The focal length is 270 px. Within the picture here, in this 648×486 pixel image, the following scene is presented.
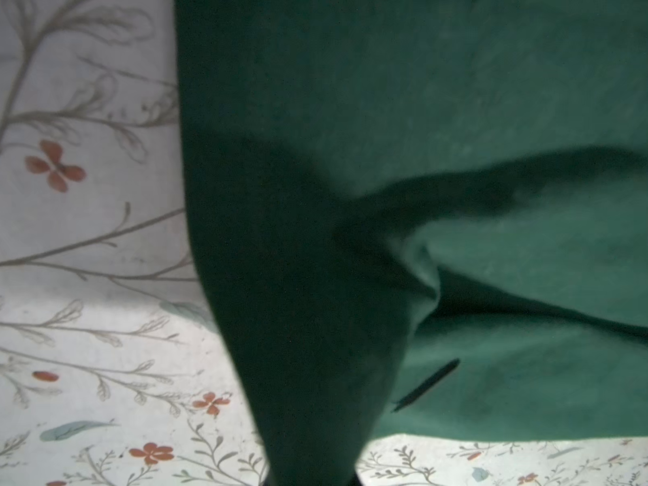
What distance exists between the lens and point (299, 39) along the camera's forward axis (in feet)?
0.200

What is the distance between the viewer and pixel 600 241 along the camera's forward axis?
3.72 inches

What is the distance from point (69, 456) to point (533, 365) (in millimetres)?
215

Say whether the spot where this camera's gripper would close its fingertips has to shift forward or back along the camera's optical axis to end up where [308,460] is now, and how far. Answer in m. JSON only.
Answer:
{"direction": "back", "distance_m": 0.028}

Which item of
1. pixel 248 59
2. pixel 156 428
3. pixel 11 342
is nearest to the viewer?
pixel 248 59

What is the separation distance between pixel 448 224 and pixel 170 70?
0.266 feet

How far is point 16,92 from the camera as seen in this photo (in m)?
0.059

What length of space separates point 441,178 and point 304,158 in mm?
38

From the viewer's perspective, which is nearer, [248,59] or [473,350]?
[248,59]

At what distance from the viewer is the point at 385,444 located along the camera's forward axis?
16.5 centimetres

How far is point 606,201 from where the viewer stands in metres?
0.085

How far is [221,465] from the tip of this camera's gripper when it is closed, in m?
0.095

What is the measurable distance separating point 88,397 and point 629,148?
201 millimetres

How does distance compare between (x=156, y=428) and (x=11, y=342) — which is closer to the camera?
(x=11, y=342)

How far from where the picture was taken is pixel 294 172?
0.074 meters

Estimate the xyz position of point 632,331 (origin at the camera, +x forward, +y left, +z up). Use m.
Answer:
(0.127, -0.135, -0.036)

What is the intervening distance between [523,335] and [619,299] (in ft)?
0.133

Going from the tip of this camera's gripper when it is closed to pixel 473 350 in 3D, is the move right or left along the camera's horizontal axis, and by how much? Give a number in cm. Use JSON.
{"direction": "right", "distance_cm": 6.3}

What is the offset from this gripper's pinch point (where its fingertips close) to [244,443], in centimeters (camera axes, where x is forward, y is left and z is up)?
(4.7, 3.6, -4.7)

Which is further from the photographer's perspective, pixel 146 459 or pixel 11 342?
pixel 146 459

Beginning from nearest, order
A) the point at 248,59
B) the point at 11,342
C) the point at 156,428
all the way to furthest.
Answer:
the point at 248,59 → the point at 11,342 → the point at 156,428

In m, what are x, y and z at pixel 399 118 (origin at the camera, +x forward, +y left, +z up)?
(0.069, -0.019, 0.029)

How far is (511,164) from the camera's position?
3.05 inches

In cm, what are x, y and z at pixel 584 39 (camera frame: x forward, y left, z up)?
(6.8, -6.1, 4.5)

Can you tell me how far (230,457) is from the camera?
0.144m

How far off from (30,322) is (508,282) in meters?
0.164

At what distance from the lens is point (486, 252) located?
9.0cm
